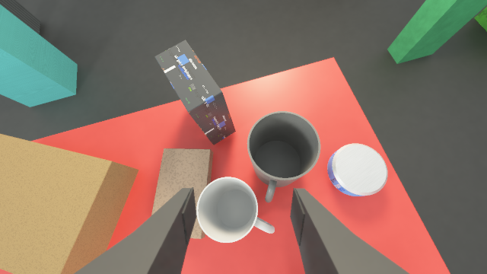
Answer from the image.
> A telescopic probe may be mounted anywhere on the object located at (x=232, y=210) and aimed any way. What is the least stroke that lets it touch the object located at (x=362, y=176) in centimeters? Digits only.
13
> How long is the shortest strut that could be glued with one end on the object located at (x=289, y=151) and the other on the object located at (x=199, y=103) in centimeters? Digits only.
5
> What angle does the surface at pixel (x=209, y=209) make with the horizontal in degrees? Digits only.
84
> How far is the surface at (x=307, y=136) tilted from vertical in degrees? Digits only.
1
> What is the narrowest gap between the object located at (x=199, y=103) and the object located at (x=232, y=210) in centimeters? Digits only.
8
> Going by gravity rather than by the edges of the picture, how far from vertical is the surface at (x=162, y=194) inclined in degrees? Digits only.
90
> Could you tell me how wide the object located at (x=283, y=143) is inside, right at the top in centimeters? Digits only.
9
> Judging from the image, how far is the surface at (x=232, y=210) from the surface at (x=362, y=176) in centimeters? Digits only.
22
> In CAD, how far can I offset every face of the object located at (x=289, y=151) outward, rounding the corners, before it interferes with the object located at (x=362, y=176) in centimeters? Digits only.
4
